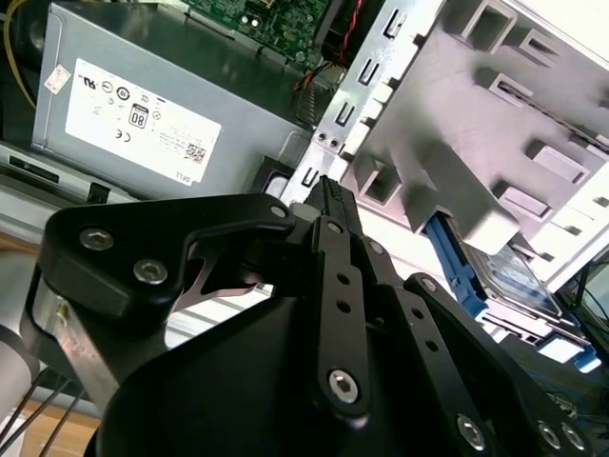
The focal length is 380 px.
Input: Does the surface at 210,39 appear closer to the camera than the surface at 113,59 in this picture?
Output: no
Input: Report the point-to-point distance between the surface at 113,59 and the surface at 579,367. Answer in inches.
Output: ~14.6 inches
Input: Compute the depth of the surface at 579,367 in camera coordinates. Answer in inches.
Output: ~11.1 inches
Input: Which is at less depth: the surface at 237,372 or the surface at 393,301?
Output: the surface at 237,372
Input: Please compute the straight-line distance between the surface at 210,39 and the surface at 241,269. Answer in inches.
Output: ~9.7 inches
